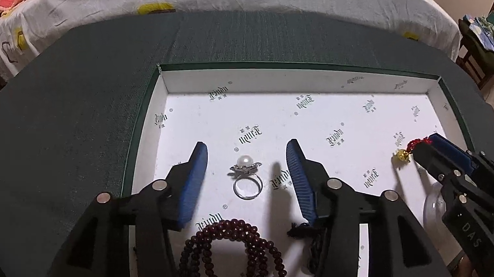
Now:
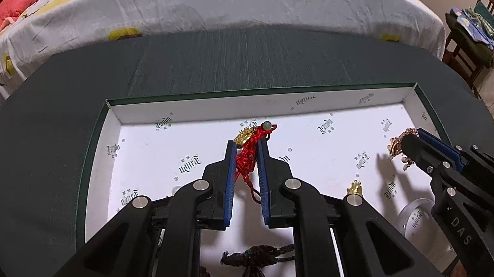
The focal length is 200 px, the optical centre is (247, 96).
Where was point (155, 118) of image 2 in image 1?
[209, 87]
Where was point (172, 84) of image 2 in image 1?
[217, 58]
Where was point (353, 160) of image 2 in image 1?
[392, 138]
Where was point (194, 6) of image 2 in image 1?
out of view
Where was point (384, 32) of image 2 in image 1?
[406, 29]
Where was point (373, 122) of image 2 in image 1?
[405, 107]
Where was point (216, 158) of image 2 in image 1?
[276, 129]
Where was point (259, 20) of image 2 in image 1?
[296, 6]
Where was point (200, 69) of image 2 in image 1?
[244, 46]
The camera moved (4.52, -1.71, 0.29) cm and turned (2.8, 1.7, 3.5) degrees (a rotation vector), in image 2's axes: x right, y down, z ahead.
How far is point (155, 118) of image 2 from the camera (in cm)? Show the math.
Match in image 1: (209, 87)
Lens distortion: too large to triangulate
Estimated depth ≈ 16.4 cm
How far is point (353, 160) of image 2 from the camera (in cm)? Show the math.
Match in image 1: (392, 138)
Lens distortion: too large to triangulate
Estimated depth ≈ 15.2 cm
